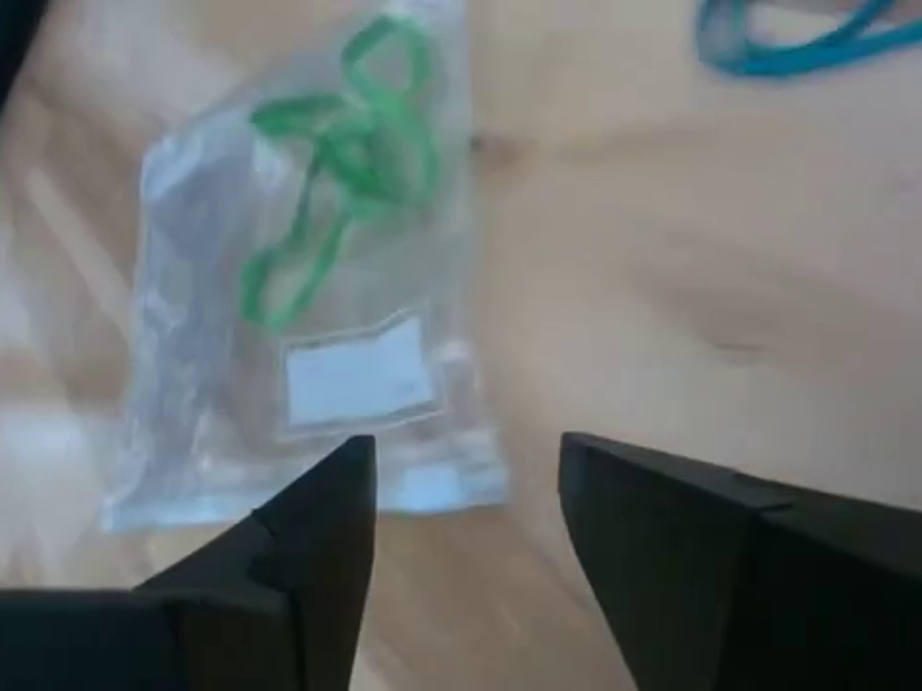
State which way the bag at <301, 343> must move sideways for it to be horizontally centred in the photo.
Answer:
right
Is the white label too wide for the fingers, given they open to 10 millimetres? Answer yes or no.
Answer:
yes
The spot occupied by the bag at <301, 343> is where the white label at <357, 378> needs to end up; what move in the camera's left/right, up/down and forward/back directions gets it there? I need it in mm. Positive means left and down and forward.
Answer:
+19, -10, +17
